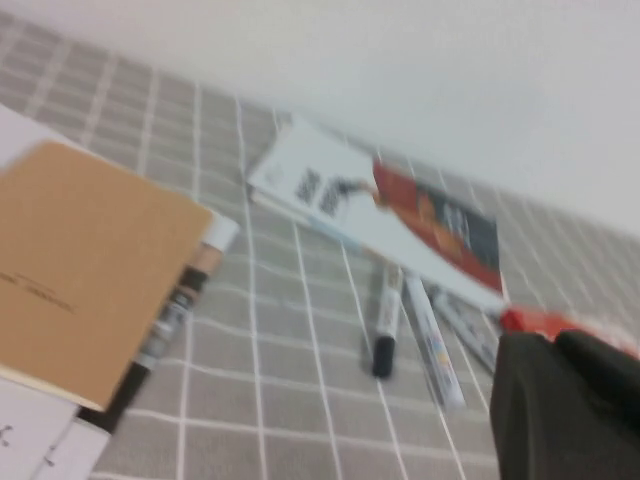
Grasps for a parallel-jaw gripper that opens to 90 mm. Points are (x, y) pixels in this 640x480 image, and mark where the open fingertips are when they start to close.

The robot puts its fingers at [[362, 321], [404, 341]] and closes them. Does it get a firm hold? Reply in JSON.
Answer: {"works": true}

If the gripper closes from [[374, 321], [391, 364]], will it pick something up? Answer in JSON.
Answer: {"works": false, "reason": "too_narrow"}

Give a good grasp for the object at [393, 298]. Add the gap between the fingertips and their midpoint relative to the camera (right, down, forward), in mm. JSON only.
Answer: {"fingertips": [[365, 315], [403, 334]], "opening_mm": 35, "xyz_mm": [58, 62, 490]}

